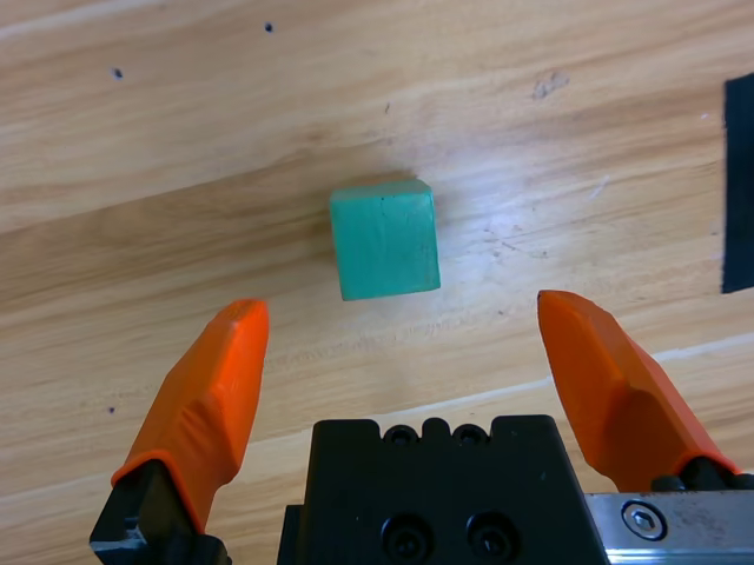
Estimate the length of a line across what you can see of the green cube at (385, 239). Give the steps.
True size: about 4.0 cm
Endpoints: (335, 245), (436, 234)
Size in pixels = sqrt((436 - 335)^2 + (245 - 234)^2) = 102 px
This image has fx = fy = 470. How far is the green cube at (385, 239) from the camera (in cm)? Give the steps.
Depth = focal length * true size / size in pixels = 470 * 4.0 / 102 = 18.4 cm
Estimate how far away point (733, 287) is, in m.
0.235
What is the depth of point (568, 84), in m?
0.202
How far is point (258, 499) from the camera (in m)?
0.269
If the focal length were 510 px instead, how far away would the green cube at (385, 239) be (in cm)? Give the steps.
Depth = focal length * true size / size in pixels = 510 * 4.0 / 102 = 20.0 cm
